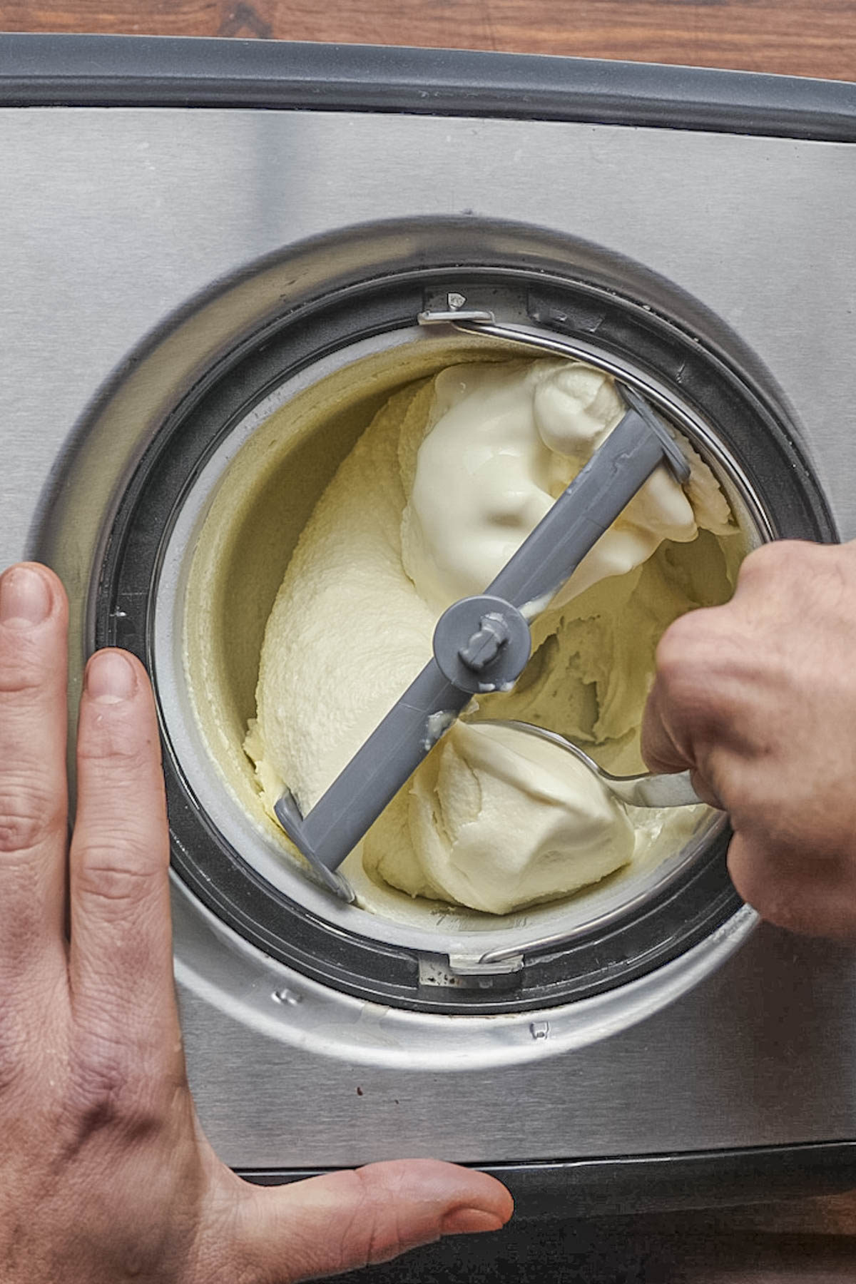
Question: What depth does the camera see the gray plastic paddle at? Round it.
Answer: about 0.35 metres

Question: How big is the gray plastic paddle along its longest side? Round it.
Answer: about 0.13 metres

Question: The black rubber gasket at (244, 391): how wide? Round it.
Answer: about 0.17 metres

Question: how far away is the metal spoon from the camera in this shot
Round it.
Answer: about 0.39 metres

